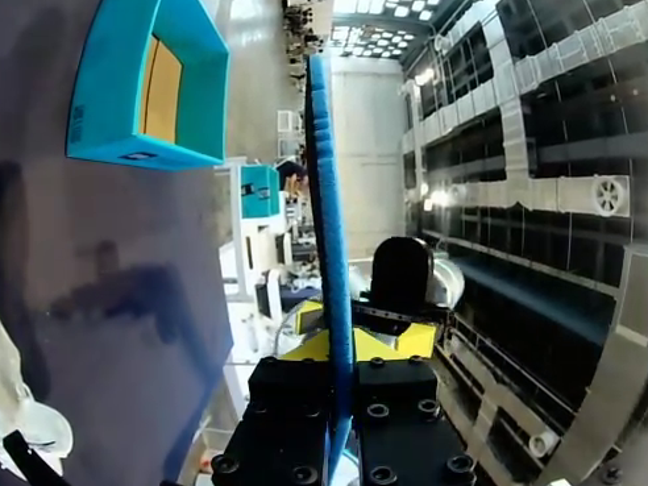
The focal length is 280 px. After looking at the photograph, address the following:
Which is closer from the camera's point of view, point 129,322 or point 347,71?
point 129,322

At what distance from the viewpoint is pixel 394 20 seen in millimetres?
6427

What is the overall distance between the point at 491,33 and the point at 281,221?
612.4 centimetres

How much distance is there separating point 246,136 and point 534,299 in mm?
5738

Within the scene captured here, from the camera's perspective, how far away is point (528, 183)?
161.93 inches

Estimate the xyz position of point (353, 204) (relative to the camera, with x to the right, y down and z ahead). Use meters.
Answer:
(0.859, -1.110, 8.036)

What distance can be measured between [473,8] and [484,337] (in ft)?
25.88

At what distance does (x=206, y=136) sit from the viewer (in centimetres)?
58.4

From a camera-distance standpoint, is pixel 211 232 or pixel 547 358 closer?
pixel 211 232

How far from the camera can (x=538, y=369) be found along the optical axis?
3.44 m

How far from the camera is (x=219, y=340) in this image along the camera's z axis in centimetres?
86.7

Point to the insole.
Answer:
(325, 232)

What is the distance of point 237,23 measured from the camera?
301.1 centimetres

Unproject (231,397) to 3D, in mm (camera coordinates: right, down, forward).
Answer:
(-1084, 1765, 2715)

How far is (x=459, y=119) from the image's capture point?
19.335 feet

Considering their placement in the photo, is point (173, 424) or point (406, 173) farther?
point (406, 173)

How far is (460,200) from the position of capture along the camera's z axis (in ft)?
20.84

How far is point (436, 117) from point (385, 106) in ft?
5.78
